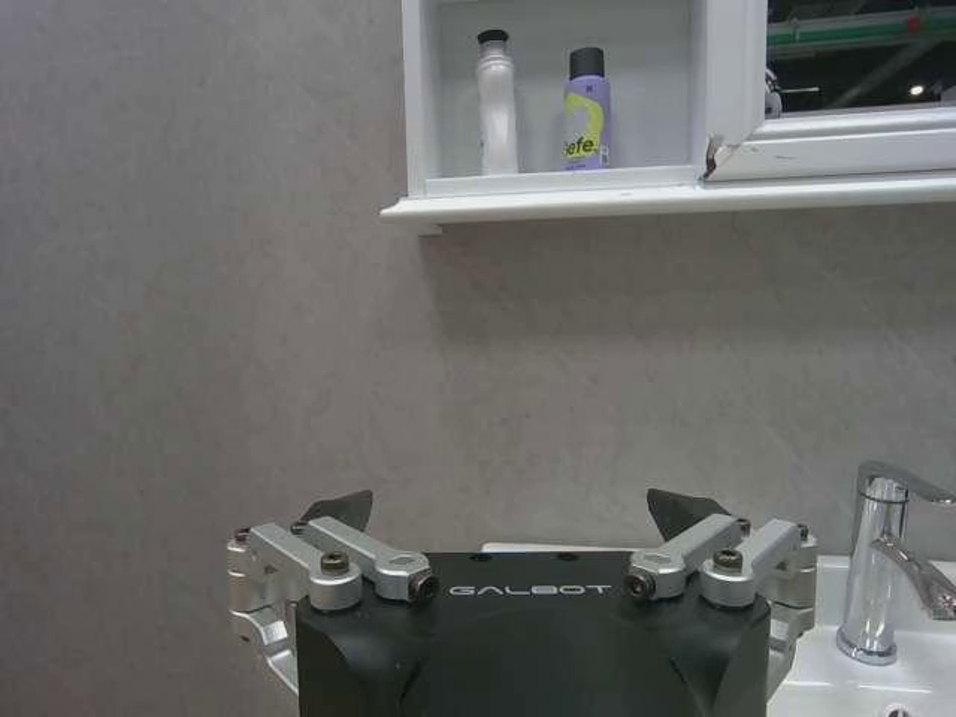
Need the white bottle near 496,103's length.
About 138 millimeters.
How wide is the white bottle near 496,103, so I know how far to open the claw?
My estimate is 34 millimeters.
